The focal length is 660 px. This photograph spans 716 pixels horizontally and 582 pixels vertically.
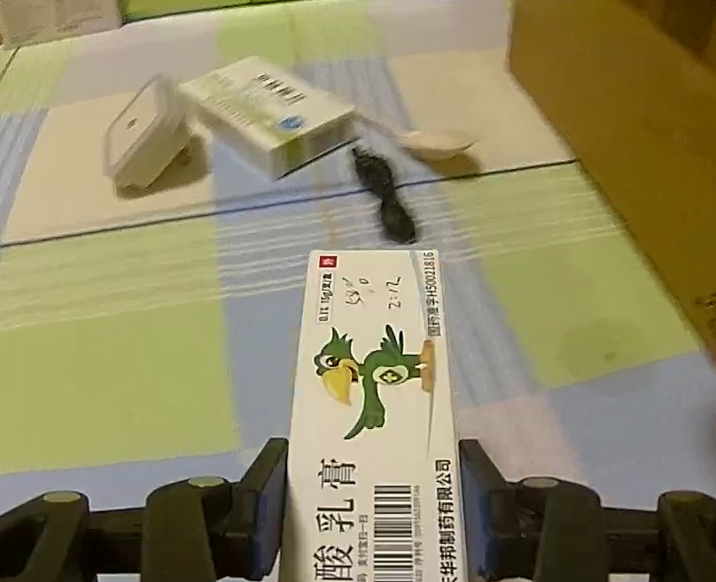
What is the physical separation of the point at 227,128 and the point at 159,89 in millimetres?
56

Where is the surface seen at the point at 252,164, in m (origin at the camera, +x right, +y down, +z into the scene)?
(-0.071, -0.085, 0.436)

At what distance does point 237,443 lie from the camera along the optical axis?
29.1 cm

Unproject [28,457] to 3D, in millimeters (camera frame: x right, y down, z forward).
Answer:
(-158, 79, 282)

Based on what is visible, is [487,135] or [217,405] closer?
[217,405]

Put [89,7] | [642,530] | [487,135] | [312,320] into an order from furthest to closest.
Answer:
[89,7]
[487,135]
[312,320]
[642,530]

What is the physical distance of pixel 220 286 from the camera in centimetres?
36.1

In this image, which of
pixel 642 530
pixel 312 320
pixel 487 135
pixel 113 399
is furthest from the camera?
pixel 487 135

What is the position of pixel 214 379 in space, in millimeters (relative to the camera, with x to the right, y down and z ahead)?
(-70, 43, 316)

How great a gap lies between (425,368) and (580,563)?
83 mm

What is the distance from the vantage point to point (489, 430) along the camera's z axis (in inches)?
11.59

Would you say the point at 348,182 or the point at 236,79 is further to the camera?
the point at 236,79

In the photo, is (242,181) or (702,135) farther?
(242,181)

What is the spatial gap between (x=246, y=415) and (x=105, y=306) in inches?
4.43

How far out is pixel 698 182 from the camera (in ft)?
0.980

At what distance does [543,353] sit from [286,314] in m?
0.134

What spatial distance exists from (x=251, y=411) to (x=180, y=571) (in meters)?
0.231

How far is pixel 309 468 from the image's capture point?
139mm

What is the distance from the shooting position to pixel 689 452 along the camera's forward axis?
10.99 inches

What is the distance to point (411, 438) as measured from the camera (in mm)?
143

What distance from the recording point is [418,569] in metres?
0.123

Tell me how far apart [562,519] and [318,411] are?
71mm

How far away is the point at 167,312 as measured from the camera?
349 millimetres
